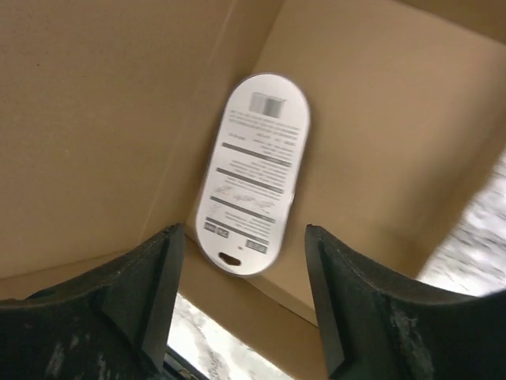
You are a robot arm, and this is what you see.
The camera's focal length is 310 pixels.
**Question:** Tell me: which way should the gripper move sideways to avoid the box at (115, 87), left or right?
**Answer:** right

**Question:** To reach the box at (115, 87), which vertical direction in the picture must the white printed blister card travel?
**Answer:** up

**Question:** With respect to the box at (115, 87), is the white printed blister card on the right or the left as seen in the photo?
**Answer:** right

**Question:** Answer farther or closer: relative to the camera, which way must the box at (115, 87) move to reach the white printed blister card?
**Answer:** farther

